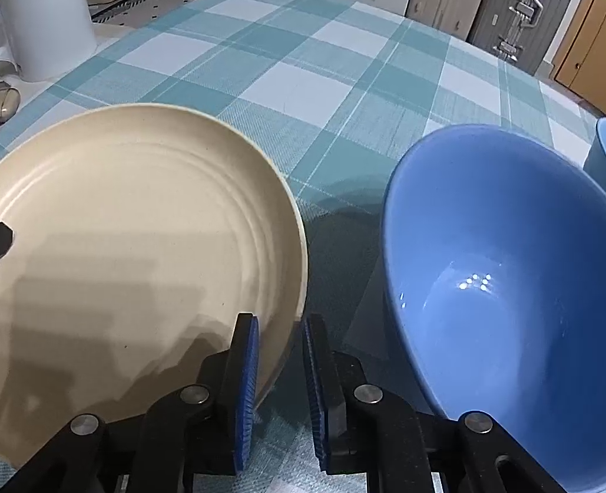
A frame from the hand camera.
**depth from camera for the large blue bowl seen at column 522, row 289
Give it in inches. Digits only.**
8.1

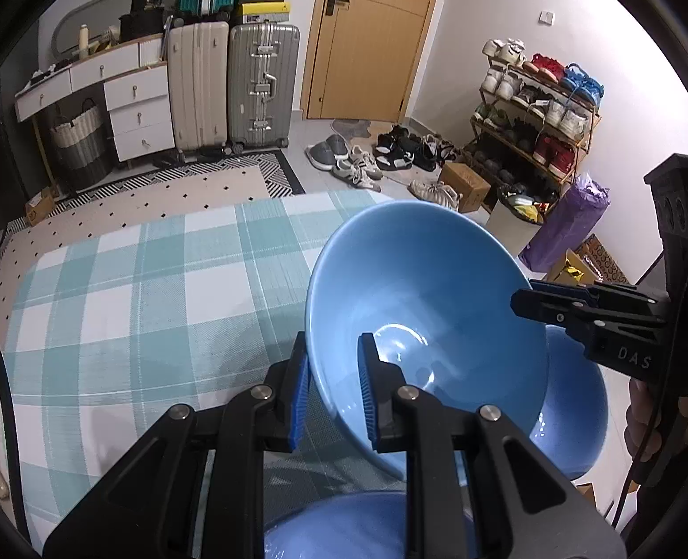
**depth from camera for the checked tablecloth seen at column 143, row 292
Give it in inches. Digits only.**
11.1

